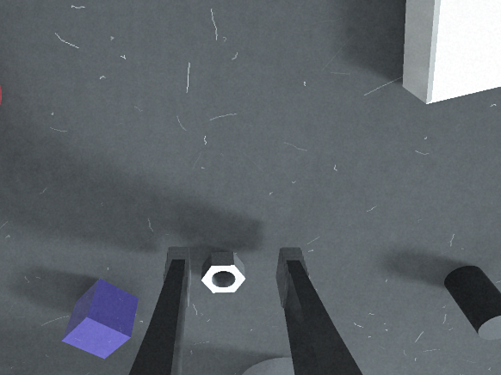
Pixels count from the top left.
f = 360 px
The cube near (102, 319) sits seventy-two millimetres from the gripper's fingertips.
The forward distance from the fingertips along the approach axis to the nut is nine millimetres.
To line the gripper up with the cap, it needs to move one hundred twenty-one millimetres right.
The gap between the jaw tips and the block near (479, 44) is about one hundred twenty-two millimetres.
The left-right offset of the nut with respect to the end effector is five millimetres left.
